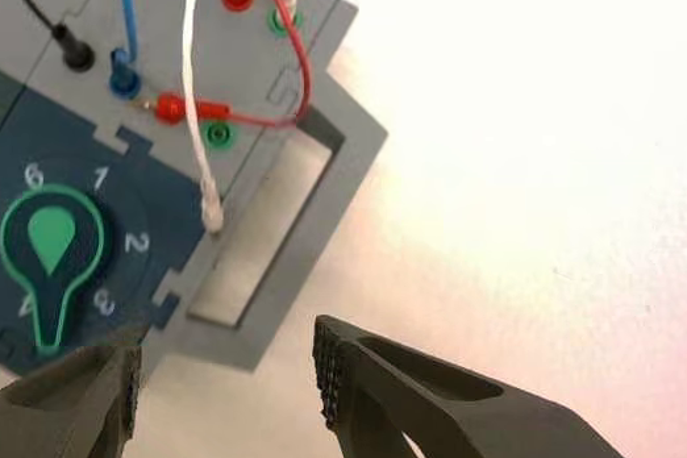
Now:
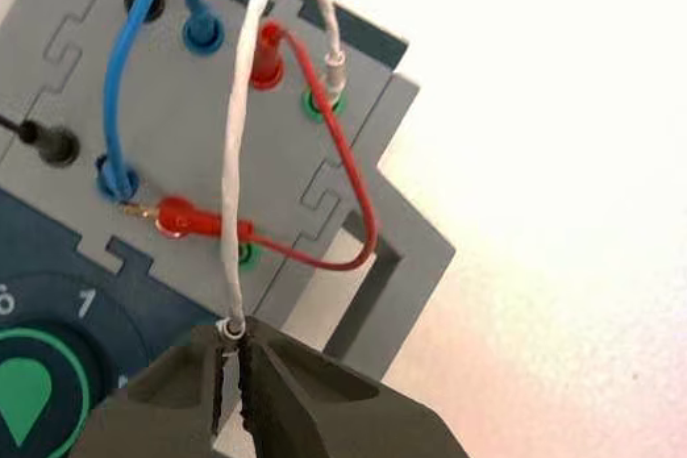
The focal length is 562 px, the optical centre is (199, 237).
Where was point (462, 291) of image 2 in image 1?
[411, 202]
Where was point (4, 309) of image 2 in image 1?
[35, 184]
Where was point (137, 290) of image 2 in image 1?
[140, 167]
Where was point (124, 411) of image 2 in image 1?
on the gripper
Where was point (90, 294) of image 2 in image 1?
[103, 170]
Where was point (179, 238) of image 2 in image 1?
[173, 126]
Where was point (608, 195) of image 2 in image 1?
[532, 122]
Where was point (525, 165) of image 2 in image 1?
[462, 97]
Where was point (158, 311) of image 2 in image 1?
[157, 183]
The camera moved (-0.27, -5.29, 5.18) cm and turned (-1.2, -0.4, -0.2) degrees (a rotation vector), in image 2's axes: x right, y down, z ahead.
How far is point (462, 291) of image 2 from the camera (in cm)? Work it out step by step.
Match in image 1: (411, 202)
Lens distortion: small
Corrected for the turn = (411, 202) rotated by (1.2, 0.4, 0.2) degrees = (416, 191)
Parallax in y = 191 - 291 = -100 px
Pixels from centre = 191 - 237 = -46 px
Depth = (focal length × move down - pixels from centre × move ahead) / parallax = (562 × (-5.29) - (-46) × 5.18) / (-100) = (-2972.98 - (-238.28)) / (-100) = -2734.7 / (-100) = 27.3 cm
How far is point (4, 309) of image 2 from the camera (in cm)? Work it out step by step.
Match in image 1: (35, 184)
Lens distortion: small
Corrected for the turn = (35, 184) rotated by (1.2, 0.4, 0.2) degrees = (39, 172)
Parallax in y = 172 - 309 = -137 px
Pixels from centre = 172 - 237 = -65 px
Depth = (focal length × move down - pixels from centre × move ahead) / parallax = (562 × (-5.29) - (-65) × 5.18) / (-137) = (-2972.98 - (-336.7)) / (-137) = -2636.28 / (-137) = 19.2 cm
